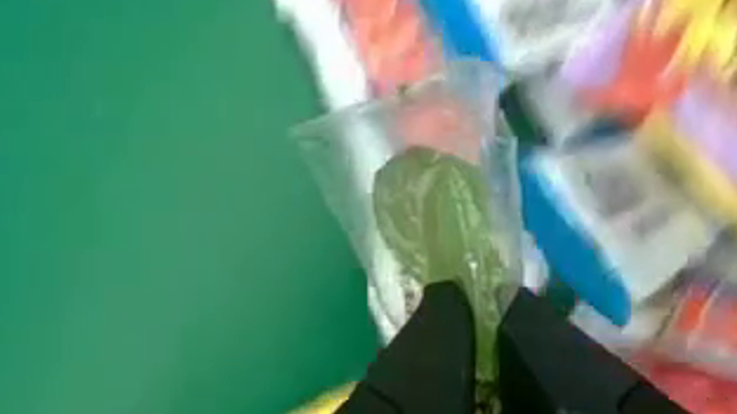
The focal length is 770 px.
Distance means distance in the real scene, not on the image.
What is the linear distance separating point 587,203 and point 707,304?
36 mm

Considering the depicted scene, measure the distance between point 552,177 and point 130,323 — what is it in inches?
4.16

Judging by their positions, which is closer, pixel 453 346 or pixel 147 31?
pixel 453 346

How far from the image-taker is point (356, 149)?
4.68 inches

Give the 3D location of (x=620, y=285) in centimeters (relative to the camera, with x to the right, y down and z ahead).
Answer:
(5.5, 1.7, 16.7)

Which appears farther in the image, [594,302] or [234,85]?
[234,85]

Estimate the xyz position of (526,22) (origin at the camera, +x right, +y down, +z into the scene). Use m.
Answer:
(0.037, -0.044, 0.180)

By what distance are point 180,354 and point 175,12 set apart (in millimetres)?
86

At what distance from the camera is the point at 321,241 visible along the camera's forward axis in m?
0.19

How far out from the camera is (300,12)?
0.18m

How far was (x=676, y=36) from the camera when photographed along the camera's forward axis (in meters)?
0.17

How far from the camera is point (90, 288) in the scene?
0.611 feet

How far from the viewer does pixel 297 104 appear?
194mm

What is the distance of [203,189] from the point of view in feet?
0.62

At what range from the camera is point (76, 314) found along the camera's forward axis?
0.18m

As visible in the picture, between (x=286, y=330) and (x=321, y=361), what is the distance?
0.037 feet

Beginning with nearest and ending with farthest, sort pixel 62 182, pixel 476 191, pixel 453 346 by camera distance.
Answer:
pixel 453 346, pixel 476 191, pixel 62 182

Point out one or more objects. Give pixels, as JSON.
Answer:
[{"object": "green clear-wrapped sweet", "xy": [439, 219]}]
